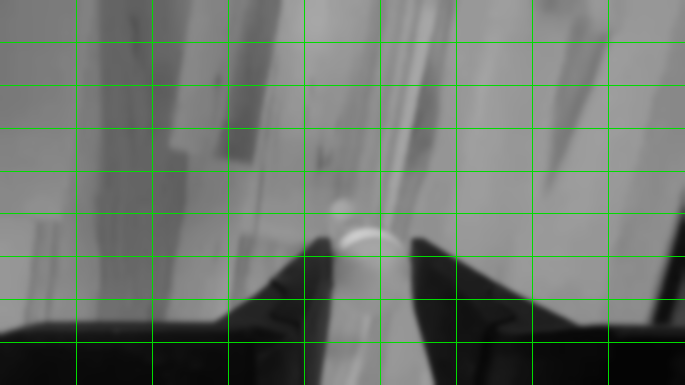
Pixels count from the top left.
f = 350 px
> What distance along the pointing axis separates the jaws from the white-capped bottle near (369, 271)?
0.5 inches
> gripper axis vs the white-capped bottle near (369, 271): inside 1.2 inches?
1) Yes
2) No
1) Yes
